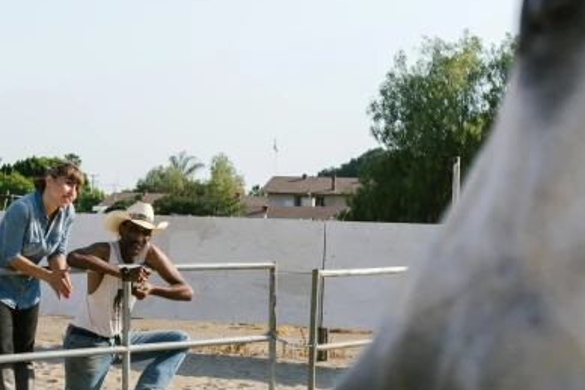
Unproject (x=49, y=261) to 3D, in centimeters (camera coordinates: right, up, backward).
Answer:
(-130, -36, -547)

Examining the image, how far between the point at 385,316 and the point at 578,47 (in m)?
0.33

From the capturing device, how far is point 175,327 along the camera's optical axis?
12.8 m

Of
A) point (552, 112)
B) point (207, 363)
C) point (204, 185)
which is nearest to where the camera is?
point (552, 112)

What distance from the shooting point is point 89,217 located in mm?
12396

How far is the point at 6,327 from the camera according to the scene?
5.49m

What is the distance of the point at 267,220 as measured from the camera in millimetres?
12113

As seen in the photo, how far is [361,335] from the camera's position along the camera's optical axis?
13.3m

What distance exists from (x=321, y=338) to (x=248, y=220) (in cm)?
169

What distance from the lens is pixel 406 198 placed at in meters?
30.6

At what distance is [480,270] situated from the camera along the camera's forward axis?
88 centimetres

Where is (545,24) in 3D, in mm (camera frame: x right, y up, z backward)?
(221, 149, -857)

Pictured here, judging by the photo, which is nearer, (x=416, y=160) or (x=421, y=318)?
(x=421, y=318)

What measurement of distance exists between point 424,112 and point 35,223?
26.9m

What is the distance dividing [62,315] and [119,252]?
8.51m

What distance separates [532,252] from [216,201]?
53389 millimetres

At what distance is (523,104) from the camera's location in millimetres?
870

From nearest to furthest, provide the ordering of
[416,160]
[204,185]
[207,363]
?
[207,363]
[416,160]
[204,185]

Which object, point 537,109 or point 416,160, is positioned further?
point 416,160

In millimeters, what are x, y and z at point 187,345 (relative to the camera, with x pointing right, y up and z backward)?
(-586, -851, -5635)

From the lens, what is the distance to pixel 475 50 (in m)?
32.5

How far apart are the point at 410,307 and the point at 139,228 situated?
4.63 meters

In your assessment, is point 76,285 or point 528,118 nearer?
point 528,118
